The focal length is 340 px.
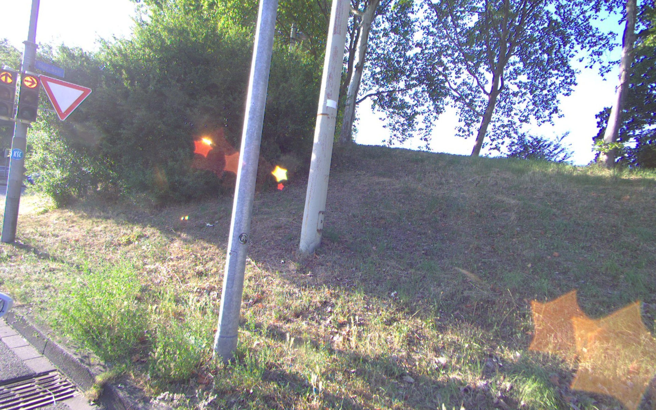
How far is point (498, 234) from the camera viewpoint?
6.59 m

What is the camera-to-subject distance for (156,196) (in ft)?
26.6

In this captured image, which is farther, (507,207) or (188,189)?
(188,189)

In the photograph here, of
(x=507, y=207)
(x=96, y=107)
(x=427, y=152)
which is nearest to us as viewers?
(x=507, y=207)

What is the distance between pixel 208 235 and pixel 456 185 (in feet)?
21.3

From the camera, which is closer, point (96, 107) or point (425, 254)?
point (425, 254)

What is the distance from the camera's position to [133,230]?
745 centimetres

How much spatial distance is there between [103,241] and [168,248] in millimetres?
1634

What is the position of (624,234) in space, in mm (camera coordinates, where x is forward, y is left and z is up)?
(6260, -5471, -359)

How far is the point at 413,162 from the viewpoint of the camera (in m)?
11.5

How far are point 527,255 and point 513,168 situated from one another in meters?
5.39

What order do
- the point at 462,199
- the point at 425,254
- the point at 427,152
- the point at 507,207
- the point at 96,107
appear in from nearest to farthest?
1. the point at 425,254
2. the point at 507,207
3. the point at 462,199
4. the point at 96,107
5. the point at 427,152

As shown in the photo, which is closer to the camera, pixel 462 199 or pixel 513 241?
pixel 513 241

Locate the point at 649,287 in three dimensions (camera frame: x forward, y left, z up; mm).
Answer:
(4297, -4079, -895)

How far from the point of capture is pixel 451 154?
12.2 m

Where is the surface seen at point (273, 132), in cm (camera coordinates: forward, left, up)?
(996, 165, 233)

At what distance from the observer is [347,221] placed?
702 centimetres

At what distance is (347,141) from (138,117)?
25.7ft

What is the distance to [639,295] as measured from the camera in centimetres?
425

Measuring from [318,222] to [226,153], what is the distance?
181 inches

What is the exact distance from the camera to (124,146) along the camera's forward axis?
338 inches

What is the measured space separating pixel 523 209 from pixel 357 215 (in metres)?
3.68

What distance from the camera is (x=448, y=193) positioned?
26.6 ft
